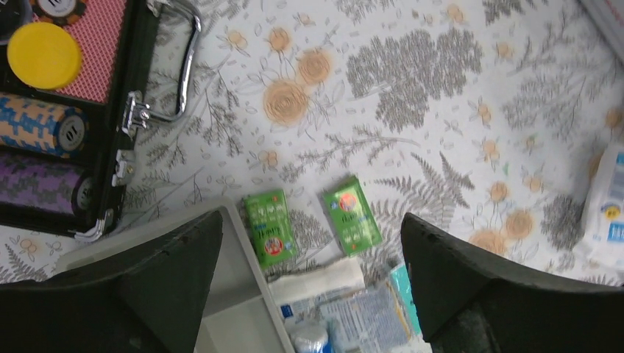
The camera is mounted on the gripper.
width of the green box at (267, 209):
3.2 centimetres
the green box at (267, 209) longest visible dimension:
5.9 centimetres
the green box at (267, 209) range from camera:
26.6 centimetres
